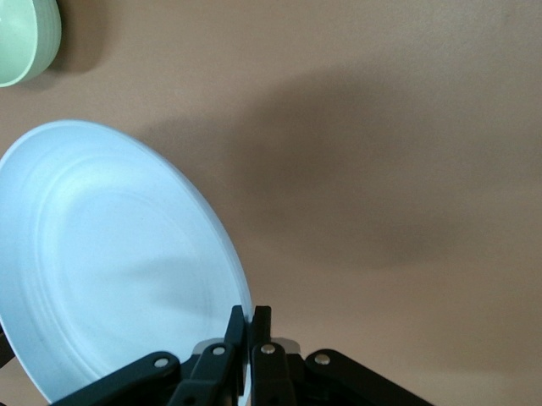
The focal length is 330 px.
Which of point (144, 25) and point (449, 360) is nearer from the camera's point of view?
point (144, 25)

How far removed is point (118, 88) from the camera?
351 mm

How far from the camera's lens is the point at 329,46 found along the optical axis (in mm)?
286

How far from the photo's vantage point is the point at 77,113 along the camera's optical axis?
374 mm

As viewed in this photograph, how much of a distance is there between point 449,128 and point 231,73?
8.15 inches

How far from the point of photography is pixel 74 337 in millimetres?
222

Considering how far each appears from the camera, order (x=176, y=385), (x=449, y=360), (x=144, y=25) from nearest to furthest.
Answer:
(x=176, y=385), (x=144, y=25), (x=449, y=360)

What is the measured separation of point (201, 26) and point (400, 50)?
0.181 metres

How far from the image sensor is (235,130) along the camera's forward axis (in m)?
0.337

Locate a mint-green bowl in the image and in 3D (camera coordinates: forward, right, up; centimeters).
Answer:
(21, 38), at (34.1, -26.4, 17.4)

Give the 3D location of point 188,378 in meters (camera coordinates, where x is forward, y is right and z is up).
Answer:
(0.107, -0.028, -0.057)

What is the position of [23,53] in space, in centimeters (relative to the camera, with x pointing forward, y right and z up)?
(34.2, -26.3, 15.9)

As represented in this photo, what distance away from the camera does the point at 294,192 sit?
34.7 cm

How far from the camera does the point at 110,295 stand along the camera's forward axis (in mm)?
212

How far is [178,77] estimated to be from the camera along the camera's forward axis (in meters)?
0.331

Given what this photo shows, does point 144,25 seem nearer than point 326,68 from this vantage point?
No

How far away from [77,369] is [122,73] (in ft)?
0.922

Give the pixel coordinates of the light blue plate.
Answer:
(110,262)

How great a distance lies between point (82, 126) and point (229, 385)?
13.8 cm
